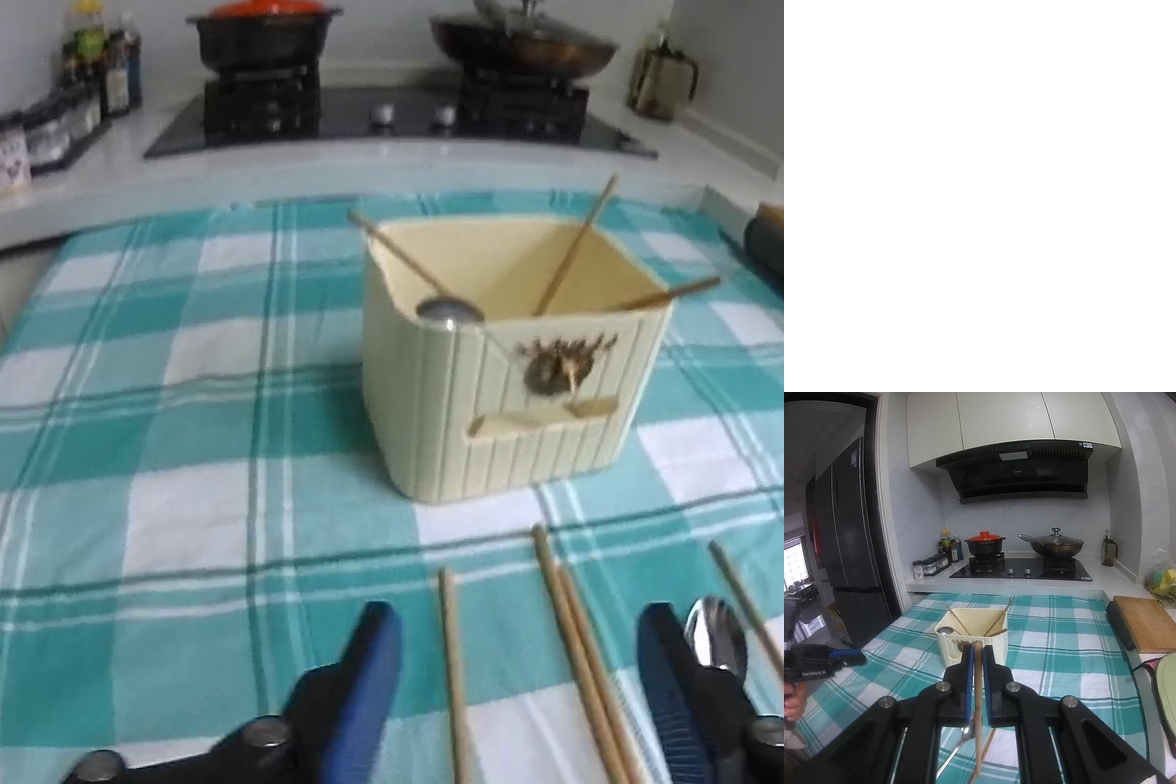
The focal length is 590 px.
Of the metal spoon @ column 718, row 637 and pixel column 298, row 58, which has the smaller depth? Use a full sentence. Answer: In the comparison between the metal spoon @ column 718, row 637 and pixel column 298, row 58, the closer to the camera is the metal spoon @ column 718, row 637.
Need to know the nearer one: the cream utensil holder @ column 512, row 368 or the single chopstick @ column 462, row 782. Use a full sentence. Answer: Between the cream utensil holder @ column 512, row 368 and the single chopstick @ column 462, row 782, the one more in the foreground is the single chopstick.
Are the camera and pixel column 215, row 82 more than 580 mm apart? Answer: Yep
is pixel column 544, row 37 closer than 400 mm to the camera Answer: Nope
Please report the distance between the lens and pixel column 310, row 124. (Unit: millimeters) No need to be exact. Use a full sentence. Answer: From where the picture was taken, pixel column 310, row 124 is about 782 mm away.
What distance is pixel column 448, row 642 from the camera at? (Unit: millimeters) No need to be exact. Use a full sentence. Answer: The camera is separated from pixel column 448, row 642 by 273 mm.
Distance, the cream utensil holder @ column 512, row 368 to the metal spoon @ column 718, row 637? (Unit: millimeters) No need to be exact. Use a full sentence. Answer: Taking depth into account, the cream utensil holder @ column 512, row 368 and the metal spoon @ column 718, row 637 are 174 mm apart.
